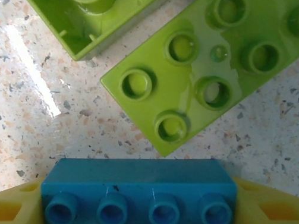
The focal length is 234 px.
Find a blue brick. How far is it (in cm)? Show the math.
Position in the image: (138, 199)
Edge pixels: (43, 201), (235, 201)
Apparent size = 235 - 43 = 192 px
Real size ~ 6.1 cm
Distance from the camera = focal length * real size / apparent size = 234 * 6.1 / 192 = 7.4 cm
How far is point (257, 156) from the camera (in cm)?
9.2
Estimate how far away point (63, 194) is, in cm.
7.5
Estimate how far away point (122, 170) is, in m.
0.083
